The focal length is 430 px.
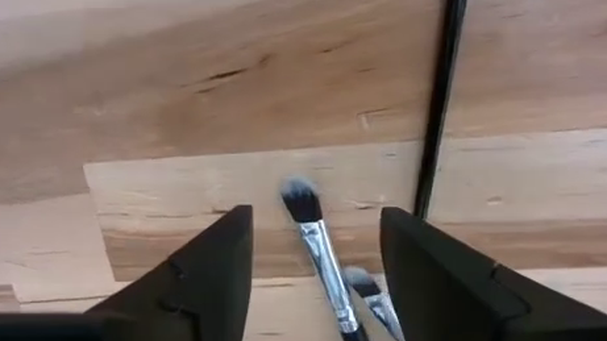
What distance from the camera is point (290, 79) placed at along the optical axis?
11.3 cm

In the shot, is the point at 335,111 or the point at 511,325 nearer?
the point at 511,325

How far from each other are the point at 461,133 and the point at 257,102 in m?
0.056

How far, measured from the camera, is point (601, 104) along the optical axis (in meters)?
0.114

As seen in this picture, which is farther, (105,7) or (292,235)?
(292,235)

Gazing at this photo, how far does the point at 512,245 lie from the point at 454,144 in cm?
3.9

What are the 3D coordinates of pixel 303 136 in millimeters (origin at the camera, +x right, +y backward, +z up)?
(0, -120, 10)

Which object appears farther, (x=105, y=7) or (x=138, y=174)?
(x=138, y=174)

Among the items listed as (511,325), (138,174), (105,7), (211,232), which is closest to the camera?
(511,325)

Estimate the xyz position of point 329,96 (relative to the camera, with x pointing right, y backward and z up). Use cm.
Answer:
(0.7, -11.5, 2.0)

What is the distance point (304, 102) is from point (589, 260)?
0.099 m

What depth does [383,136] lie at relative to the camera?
11.9 centimetres

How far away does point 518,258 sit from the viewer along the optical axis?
0.135 m

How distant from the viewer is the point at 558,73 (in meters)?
0.111

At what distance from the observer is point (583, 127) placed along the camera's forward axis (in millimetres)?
117

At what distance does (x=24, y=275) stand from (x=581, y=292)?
0.184m

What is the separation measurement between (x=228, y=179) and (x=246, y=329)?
0.059 meters

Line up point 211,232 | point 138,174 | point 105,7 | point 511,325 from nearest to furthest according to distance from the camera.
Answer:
point 511,325 → point 211,232 → point 105,7 → point 138,174

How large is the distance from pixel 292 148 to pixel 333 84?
0.021 meters

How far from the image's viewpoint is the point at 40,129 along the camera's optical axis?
0.396ft

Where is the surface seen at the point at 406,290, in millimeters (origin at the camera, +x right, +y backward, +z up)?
(20, -86, -23)

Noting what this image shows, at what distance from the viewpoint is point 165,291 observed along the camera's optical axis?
0.062 metres

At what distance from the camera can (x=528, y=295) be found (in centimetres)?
6.5
